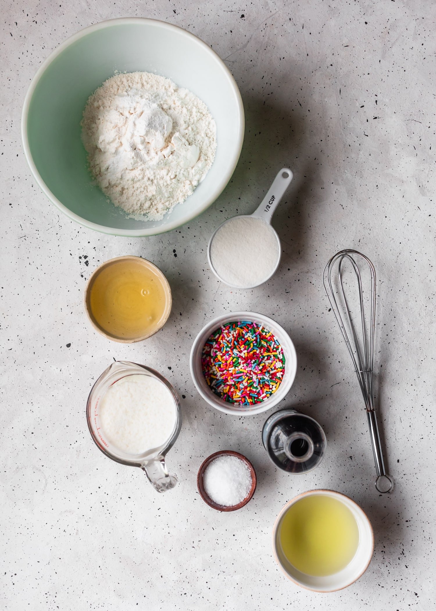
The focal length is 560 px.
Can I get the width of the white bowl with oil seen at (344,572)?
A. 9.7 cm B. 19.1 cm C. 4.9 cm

A

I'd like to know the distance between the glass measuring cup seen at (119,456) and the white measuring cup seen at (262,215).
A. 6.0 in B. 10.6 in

B

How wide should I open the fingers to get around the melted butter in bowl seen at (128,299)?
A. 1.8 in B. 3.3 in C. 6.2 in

B

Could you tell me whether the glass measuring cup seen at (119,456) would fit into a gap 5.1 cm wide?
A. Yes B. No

B

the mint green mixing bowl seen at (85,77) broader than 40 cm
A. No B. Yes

A

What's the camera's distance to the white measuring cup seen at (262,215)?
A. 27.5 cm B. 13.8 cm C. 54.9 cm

C

